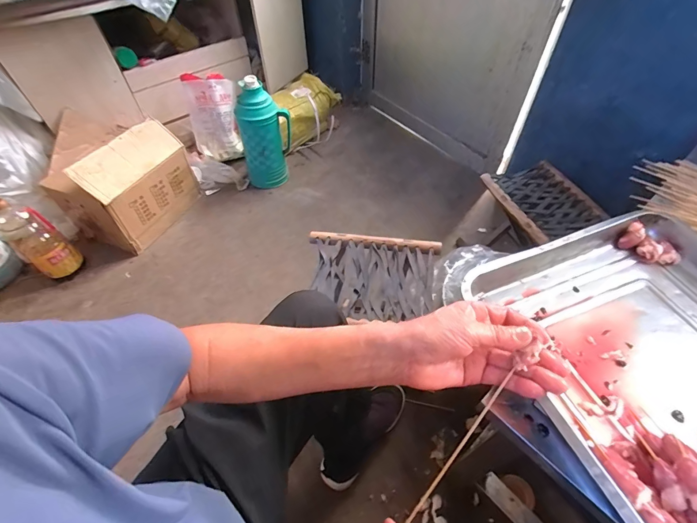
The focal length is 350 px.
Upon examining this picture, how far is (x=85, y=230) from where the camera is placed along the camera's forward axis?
1084mm

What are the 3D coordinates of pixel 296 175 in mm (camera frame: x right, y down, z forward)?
(-201, -332, 1359)

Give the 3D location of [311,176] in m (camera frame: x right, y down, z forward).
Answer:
(-0.142, -0.322, 1.345)

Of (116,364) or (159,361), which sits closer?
(116,364)

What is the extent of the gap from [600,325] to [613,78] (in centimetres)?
76.6

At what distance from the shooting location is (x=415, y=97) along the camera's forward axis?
1419 millimetres

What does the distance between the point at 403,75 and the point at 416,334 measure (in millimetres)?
1367

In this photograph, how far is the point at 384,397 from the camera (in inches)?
32.25

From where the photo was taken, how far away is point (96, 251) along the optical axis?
1.165 m

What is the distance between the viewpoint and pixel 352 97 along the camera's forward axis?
64.05 inches

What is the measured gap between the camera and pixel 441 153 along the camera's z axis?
136.2 centimetres

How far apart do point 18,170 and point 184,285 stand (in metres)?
0.642

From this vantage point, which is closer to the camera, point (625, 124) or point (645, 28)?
point (645, 28)

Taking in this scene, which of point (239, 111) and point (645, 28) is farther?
point (239, 111)

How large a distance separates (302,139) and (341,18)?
0.477 meters

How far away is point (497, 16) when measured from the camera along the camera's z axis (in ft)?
3.492

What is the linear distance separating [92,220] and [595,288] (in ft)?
4.044

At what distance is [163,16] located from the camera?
98.8 centimetres

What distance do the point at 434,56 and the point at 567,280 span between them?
112.8 centimetres

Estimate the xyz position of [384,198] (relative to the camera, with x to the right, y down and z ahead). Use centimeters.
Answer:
(13.4, -23.4, 130.3)

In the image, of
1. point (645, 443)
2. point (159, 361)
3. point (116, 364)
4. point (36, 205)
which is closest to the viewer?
point (116, 364)

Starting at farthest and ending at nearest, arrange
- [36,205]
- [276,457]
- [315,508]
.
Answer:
[36,205], [315,508], [276,457]

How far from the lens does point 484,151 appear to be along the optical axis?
128.1 centimetres
